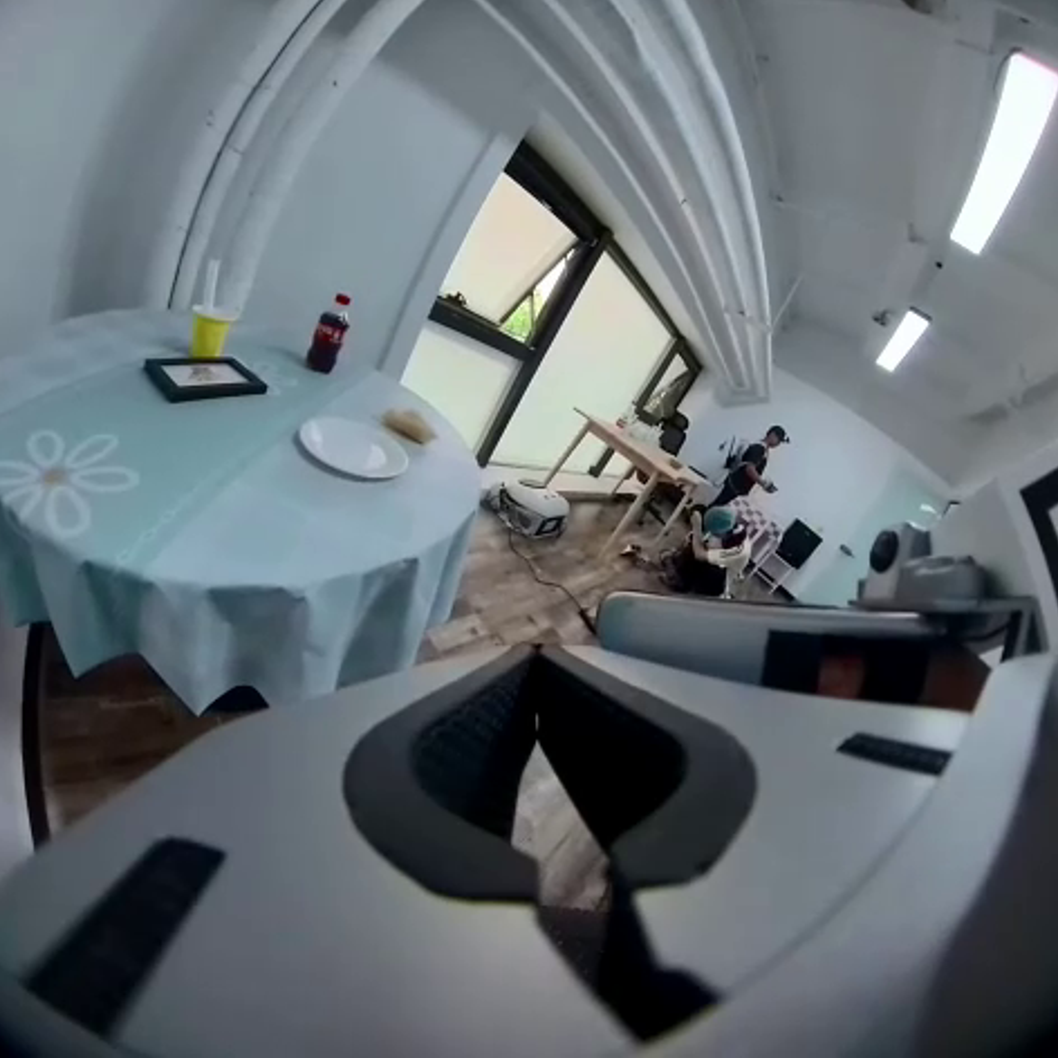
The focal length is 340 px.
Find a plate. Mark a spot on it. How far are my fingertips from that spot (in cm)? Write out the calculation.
Where the fingertips would meet: pixel (547, 639), depth ≈ 11.0 cm
Plate: pixel (353, 444), depth ≈ 44.6 cm
Forward = object depth - fingertip depth = 44.6 - 11.0 = 33.6 cm
Right of the fingertips ≈ -24.9 cm
Down from the fingertips ≈ -10.7 cm
Total distance = √(forward² + right² + down²) = √(33.6² + (-24.9)² + (-10.7)²) = 43.2 cm
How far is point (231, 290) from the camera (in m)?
0.581
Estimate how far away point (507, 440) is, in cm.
239.7
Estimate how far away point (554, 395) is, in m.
2.431
